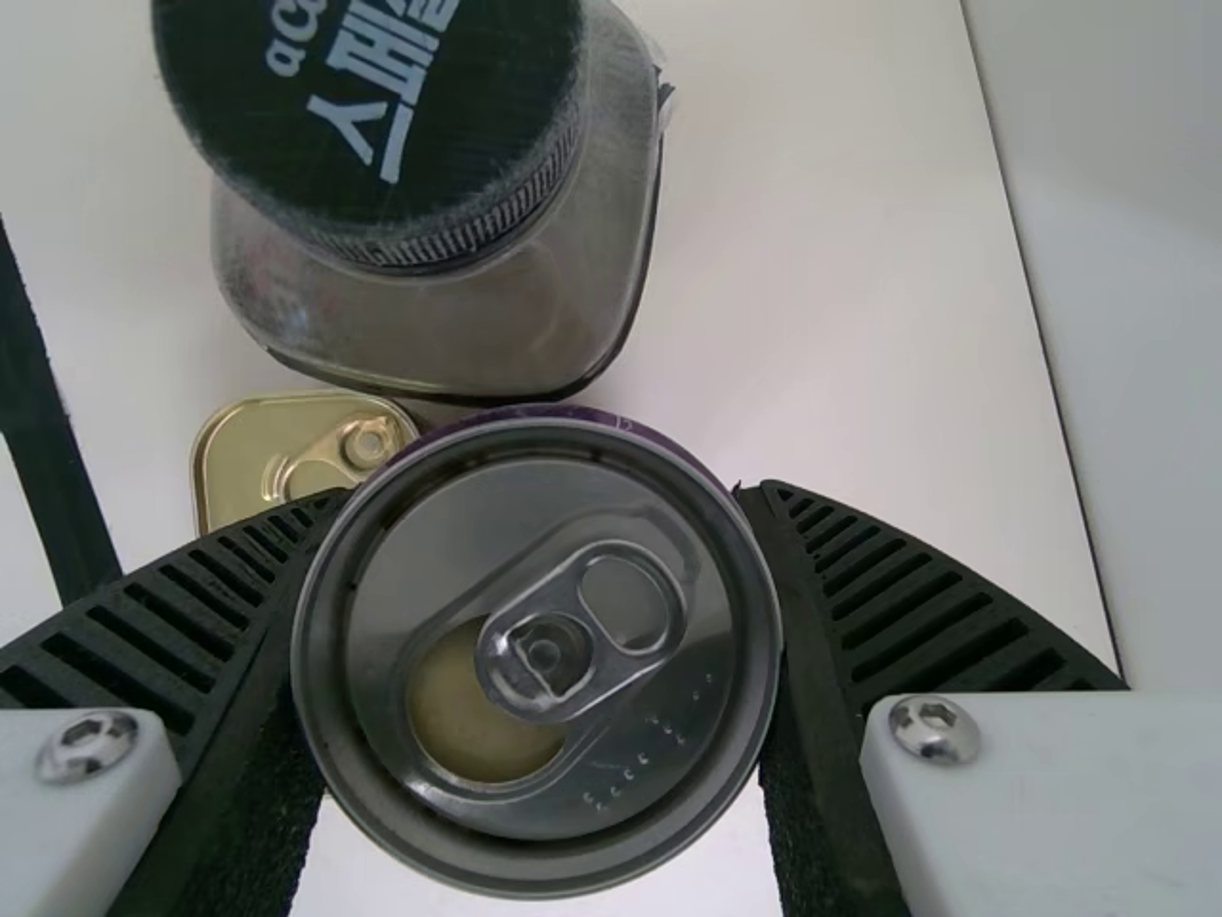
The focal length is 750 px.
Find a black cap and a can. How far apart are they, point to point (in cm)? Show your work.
Black cap: at (396, 132), depth ≈ 6.7 cm
Can: at (537, 639), depth ≈ 8.0 cm
Offset in the image plane ≈ 5.0 cm
Depth offset = 8.0 - 6.7 = 1.3 cm
Distance = √(offset in the image plane² + depth offset²) = √(5.0² + 1.3²) = 5.2 cm
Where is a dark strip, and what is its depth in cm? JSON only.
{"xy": [44, 449], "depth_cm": 22.1}
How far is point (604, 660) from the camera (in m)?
0.080
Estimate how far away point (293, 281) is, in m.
0.099
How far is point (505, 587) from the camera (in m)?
0.081
